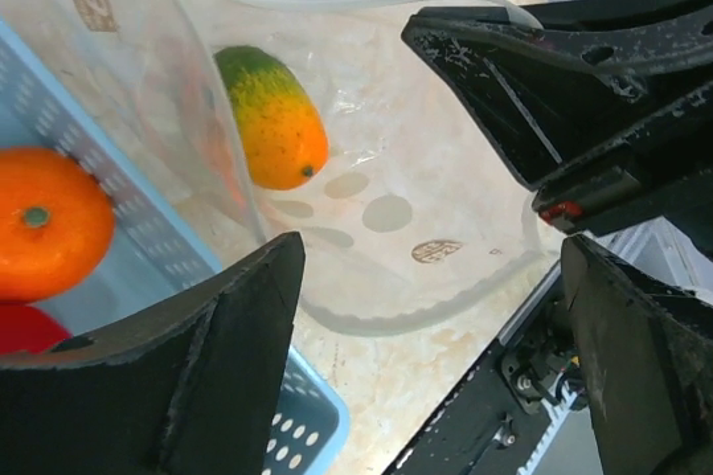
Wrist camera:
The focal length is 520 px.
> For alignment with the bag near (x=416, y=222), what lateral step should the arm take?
Just about 1.5 centimetres to the left.
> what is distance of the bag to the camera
Roughly 46.2 centimetres from the viewpoint.
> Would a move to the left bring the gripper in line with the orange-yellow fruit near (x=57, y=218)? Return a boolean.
true
